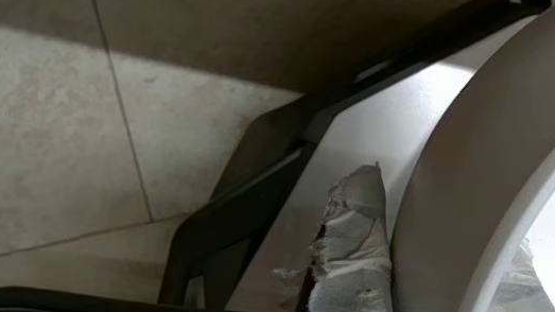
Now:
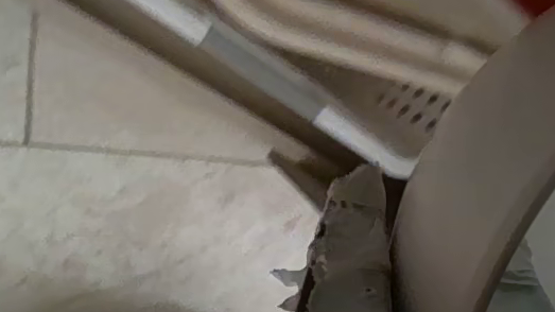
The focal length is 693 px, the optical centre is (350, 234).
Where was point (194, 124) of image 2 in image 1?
out of view
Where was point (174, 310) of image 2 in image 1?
[451, 0]
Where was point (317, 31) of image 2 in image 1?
out of view
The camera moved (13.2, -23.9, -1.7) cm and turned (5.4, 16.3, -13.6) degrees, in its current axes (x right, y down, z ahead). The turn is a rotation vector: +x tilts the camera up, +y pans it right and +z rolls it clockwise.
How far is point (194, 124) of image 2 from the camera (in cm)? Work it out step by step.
In image 1: out of view, so can't triangulate
Estimated depth ~ 65.2 cm
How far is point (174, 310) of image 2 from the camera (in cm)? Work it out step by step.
In image 1: (451, 0)
Lens distortion: small
Corrected for the turn = (451, 0) rotated by (-5.4, -16.3, 13.6) degrees = (297, 79)
Shift in y = 79 - 310 = -231 px
Pixels from centre = 79 - 234 = -155 px
Depth = (focal length * move down - pixels from centre * move ahead) / shift = (693 * (-23.9) - (-155) * (-1.7)) / (-231) = (-16562.7 - 263.5) / (-231) = -16826.2 / (-231) = 72.8 cm
